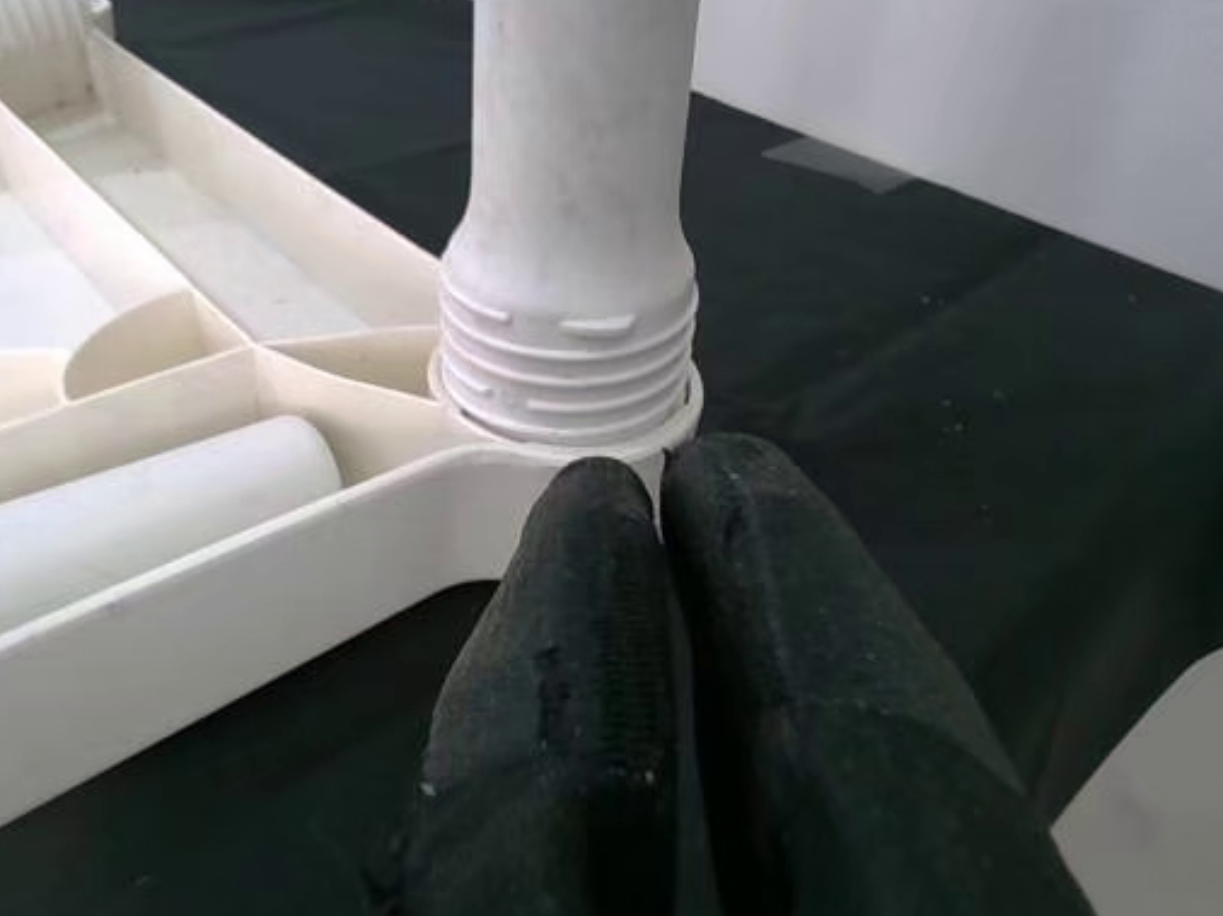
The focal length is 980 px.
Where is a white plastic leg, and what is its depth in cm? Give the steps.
Location: (569, 269)
Endpoints: (476, 115), (681, 131)
Apparent size = √((681 - 476)² + (131 - 115)²) = 206 px
Physical size ≈ 4.0 cm
Distance = focal length · physical size / apparent size = 980 · 4.0 / 206 = 19.0 cm
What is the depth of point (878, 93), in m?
0.488
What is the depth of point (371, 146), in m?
0.450
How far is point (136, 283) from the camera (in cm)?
28.0
